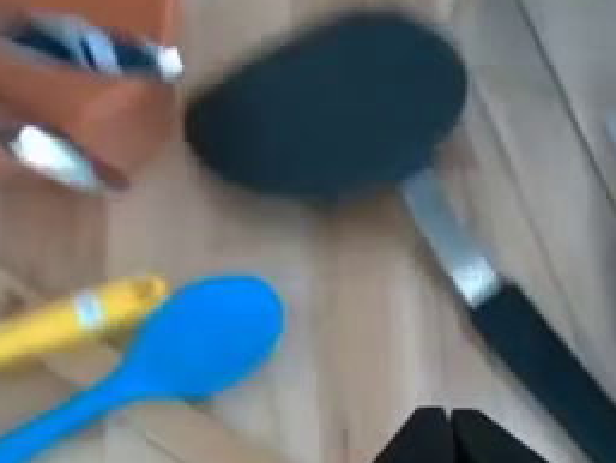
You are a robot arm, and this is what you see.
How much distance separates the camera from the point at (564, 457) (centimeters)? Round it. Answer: 31 centimeters.
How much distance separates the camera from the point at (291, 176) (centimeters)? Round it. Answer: 34 centimeters.
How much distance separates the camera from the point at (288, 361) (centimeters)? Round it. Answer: 33 centimeters.
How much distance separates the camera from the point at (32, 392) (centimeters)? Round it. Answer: 32 centimeters.
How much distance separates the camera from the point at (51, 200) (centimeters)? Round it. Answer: 36 centimeters.
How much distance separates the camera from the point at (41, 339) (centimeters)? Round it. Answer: 31 centimeters.
